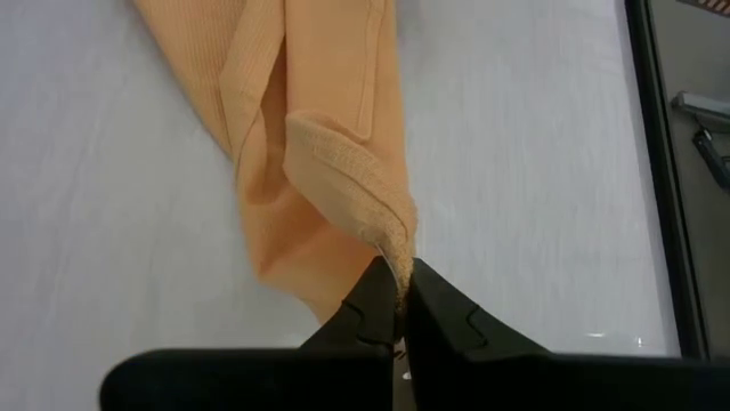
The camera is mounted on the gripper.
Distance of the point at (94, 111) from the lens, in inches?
10.9 inches
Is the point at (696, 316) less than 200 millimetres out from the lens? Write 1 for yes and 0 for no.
0
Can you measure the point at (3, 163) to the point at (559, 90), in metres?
0.509 metres
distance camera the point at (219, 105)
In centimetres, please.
28.8 centimetres
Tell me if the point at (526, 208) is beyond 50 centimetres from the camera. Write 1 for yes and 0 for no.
0
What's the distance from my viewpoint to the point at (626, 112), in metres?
0.439 metres
